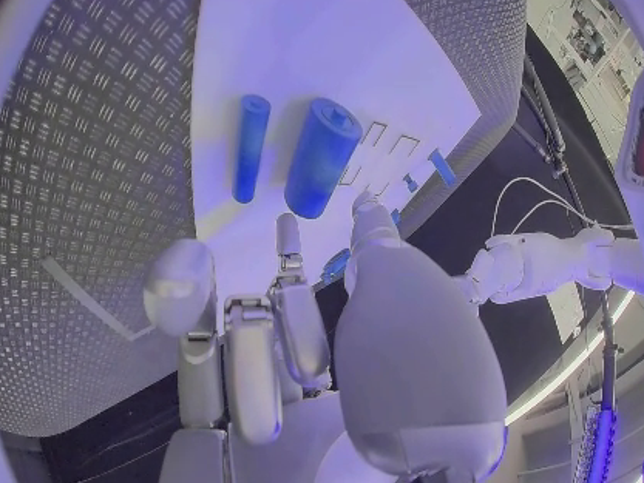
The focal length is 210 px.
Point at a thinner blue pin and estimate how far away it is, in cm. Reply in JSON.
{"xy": [252, 145], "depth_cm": 8.7}
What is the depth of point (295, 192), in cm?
12.7
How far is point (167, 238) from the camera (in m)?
0.112
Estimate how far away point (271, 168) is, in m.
0.125
